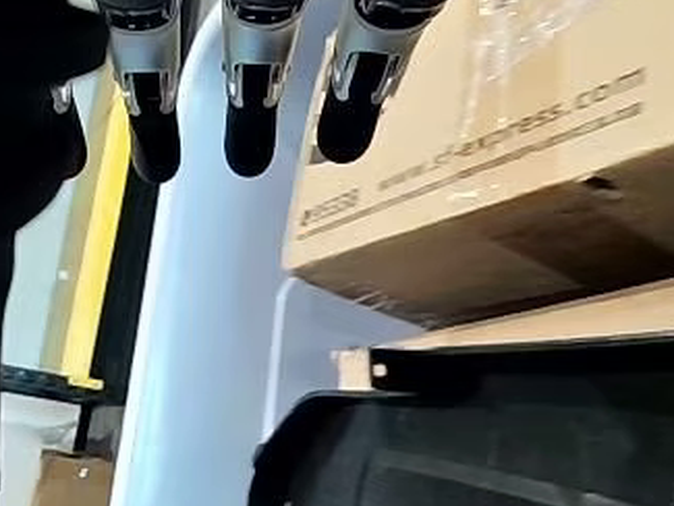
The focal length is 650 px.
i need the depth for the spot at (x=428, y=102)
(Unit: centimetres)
Close to 31.2 centimetres.
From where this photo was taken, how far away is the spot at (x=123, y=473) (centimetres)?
That's 31.1 centimetres.
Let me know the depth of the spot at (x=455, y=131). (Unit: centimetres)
It's 29.5 centimetres away.
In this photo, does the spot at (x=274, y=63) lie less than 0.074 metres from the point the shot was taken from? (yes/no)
No
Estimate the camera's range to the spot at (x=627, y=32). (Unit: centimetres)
Looks like 24.2 centimetres.
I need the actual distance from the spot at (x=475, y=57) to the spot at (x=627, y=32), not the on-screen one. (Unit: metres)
They're about 0.066 metres apart.
